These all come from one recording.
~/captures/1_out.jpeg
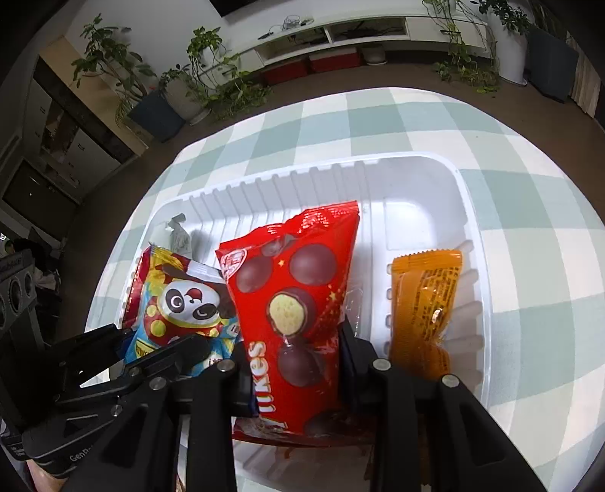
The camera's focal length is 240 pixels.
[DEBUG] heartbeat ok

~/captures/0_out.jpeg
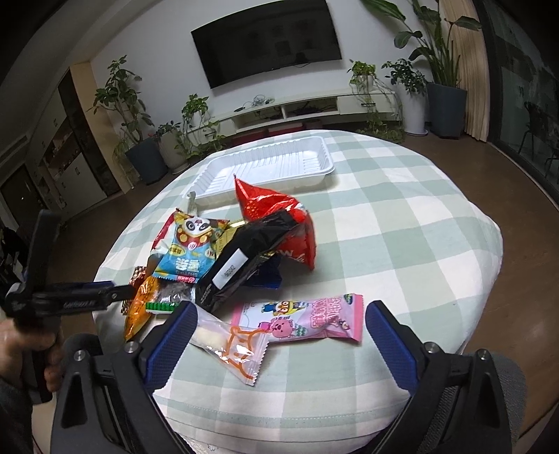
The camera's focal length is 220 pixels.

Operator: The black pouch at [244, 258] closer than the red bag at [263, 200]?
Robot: yes
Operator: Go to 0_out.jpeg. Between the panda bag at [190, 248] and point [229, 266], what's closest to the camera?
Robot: I'd say point [229, 266].
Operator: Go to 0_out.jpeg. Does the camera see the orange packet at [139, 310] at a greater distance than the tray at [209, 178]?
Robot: no
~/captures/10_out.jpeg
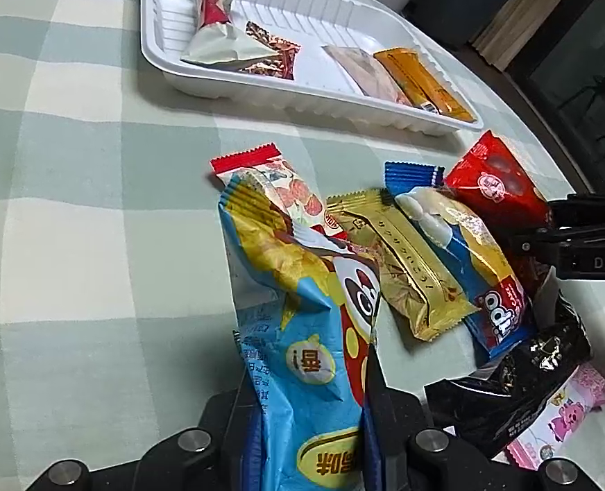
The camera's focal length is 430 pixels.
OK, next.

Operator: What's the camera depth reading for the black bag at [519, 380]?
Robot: Roughly 6.8 inches from the viewpoint.
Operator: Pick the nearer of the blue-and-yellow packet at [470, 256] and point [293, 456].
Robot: Looks like point [293, 456].
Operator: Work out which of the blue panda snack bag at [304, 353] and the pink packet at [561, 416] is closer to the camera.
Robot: The blue panda snack bag is closest.
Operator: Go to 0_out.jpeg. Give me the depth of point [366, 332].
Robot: Its depth is about 5.9 inches.
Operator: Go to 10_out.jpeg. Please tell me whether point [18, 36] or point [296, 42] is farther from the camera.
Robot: My answer is point [296, 42].
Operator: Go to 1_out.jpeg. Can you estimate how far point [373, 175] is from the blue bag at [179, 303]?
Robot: Just about 5.7 inches.
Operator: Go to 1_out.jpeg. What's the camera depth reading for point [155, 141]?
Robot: About 84.7 inches from the camera.
